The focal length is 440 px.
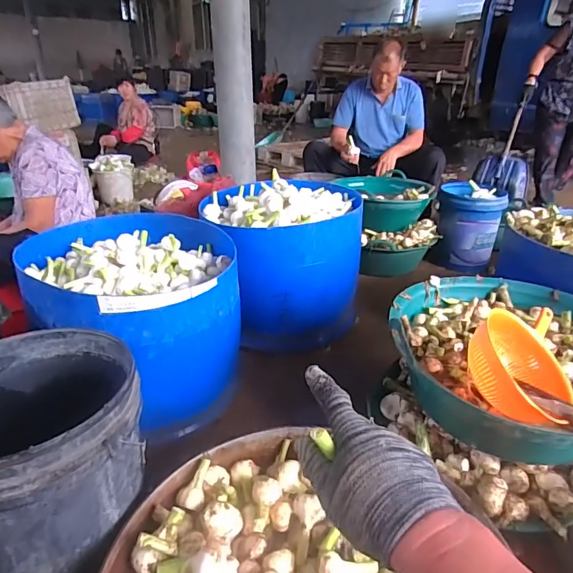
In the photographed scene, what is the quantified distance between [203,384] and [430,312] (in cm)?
62.5

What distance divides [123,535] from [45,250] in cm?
91.9

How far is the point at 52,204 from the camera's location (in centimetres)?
174.3

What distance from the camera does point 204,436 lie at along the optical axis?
128.4 centimetres

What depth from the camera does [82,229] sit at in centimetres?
144.1

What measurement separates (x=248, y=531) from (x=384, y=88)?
7.832ft

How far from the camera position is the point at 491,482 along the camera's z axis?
82.3cm

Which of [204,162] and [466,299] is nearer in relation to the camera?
[466,299]

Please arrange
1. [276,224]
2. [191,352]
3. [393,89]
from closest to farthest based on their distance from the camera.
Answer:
[191,352] < [276,224] < [393,89]

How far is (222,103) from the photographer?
2.00 metres

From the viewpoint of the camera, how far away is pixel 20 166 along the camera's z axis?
1662mm

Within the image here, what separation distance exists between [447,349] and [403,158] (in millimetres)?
1877

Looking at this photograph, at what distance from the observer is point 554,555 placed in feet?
2.88

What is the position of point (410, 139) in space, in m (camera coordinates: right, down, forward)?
(0.735, -0.869, 2.608)

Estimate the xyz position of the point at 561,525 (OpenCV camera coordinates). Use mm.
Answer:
(472, 411, 759)

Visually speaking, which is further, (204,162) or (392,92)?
(392,92)

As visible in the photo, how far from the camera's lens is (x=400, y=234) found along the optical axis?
2.08 metres

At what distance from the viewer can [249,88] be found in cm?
195.0

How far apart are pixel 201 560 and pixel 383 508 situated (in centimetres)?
48.7

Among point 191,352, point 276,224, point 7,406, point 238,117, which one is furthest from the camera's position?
point 238,117

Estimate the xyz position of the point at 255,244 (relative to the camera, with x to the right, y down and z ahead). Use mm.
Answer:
(-93, -128, 1341)

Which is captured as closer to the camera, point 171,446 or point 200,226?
point 171,446

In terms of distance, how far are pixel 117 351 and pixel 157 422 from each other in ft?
1.03
